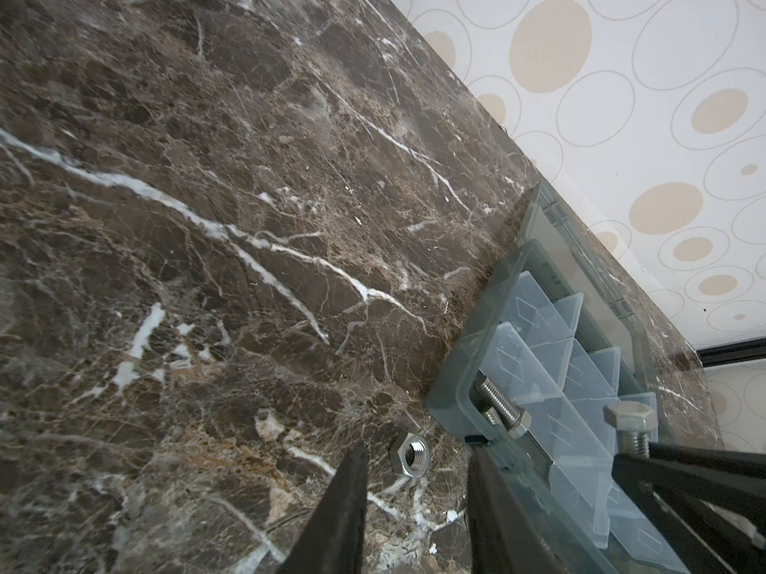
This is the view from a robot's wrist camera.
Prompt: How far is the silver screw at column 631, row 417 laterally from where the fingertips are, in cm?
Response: 12 to the right

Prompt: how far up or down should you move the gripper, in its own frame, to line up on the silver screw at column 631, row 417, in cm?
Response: 6 down

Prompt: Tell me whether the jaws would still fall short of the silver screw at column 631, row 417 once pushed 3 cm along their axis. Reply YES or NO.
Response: YES

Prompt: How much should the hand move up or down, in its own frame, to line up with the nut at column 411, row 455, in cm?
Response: 11 down

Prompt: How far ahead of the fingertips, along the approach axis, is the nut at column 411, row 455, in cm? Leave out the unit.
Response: 9

